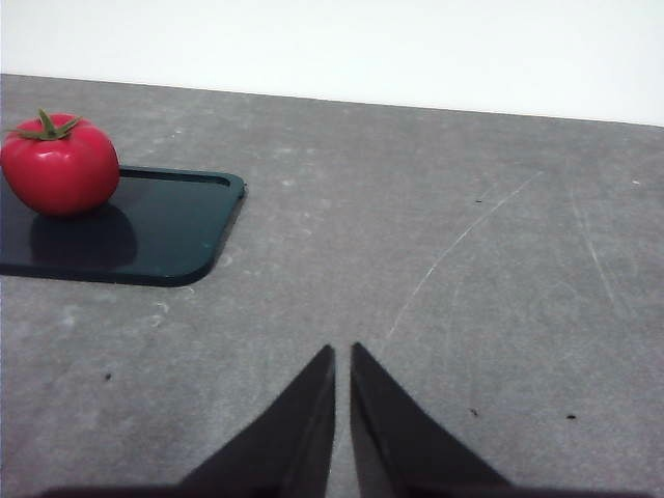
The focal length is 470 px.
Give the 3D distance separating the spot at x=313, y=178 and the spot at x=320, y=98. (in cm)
about 26.9 centimetres
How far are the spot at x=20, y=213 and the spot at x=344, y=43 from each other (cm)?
about 45.9 centimetres
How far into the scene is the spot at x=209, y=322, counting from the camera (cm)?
about 29.1 centimetres
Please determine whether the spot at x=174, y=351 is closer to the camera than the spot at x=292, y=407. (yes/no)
no
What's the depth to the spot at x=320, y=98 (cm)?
about 68.9 centimetres
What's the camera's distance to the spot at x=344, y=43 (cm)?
about 65.0 centimetres
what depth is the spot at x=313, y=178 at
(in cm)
about 46.8 centimetres
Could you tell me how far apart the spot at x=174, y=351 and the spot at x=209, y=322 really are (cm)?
about 2.9 centimetres
